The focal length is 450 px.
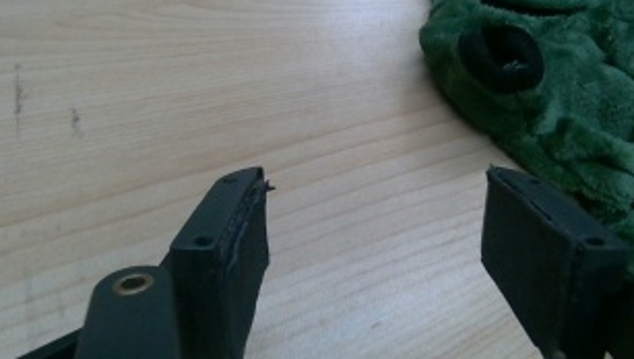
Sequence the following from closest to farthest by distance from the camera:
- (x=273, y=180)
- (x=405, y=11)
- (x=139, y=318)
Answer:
(x=139, y=318) < (x=273, y=180) < (x=405, y=11)

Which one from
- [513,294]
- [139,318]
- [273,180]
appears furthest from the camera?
[273,180]

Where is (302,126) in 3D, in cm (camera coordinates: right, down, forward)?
(-0.6, -2.4, 20.2)

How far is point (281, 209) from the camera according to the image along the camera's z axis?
0.583 ft

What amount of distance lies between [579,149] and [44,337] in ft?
0.70

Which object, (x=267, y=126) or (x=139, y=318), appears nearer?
(x=139, y=318)

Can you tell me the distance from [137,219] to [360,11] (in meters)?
0.17

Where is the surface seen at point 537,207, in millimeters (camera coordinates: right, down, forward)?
(41, 5, 82)

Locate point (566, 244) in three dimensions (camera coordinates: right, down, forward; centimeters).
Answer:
(4.1, 1.1, 7.1)

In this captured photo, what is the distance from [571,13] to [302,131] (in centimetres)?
17.7

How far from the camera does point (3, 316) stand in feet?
0.48

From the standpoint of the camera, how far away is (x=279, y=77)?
21.6cm

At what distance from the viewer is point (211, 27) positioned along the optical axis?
9.03 inches

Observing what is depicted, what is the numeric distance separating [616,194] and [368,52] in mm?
132

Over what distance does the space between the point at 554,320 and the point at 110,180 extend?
0.521 feet

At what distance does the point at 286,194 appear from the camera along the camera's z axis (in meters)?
0.18

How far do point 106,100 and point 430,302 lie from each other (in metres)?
0.16

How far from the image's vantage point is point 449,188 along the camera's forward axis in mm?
193

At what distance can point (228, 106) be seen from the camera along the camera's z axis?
203 mm

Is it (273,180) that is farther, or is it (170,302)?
(273,180)

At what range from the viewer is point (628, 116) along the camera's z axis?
190mm

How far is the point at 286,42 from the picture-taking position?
0.23 m

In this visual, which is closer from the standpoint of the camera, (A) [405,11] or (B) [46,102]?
(B) [46,102]
